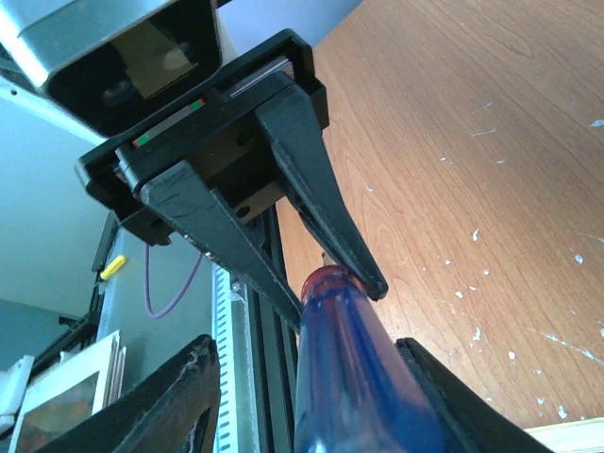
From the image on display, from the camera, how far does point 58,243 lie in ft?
4.04

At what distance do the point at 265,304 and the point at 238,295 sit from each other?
54 millimetres

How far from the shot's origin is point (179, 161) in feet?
0.41

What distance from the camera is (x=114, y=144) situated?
13.2 cm

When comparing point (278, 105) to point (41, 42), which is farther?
point (278, 105)

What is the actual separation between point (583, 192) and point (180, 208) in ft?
0.92

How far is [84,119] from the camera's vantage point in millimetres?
90

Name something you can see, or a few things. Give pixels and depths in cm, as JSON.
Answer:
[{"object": "handle", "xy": [354, 396], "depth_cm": 6.2}]

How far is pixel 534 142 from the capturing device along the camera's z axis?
302 mm

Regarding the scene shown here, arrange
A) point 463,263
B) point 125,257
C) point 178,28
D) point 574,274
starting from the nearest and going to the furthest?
point 178,28
point 574,274
point 463,263
point 125,257

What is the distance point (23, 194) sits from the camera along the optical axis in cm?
106.2

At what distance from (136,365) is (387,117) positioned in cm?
53.3

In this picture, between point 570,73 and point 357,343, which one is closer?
point 357,343

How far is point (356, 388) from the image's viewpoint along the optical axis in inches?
2.51

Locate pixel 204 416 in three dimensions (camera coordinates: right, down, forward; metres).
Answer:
(-0.022, 0.044, 0.085)

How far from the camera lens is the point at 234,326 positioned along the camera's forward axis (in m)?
0.46

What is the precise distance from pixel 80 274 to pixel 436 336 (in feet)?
4.67

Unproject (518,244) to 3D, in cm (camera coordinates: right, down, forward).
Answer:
(16.5, 1.5, 27.8)
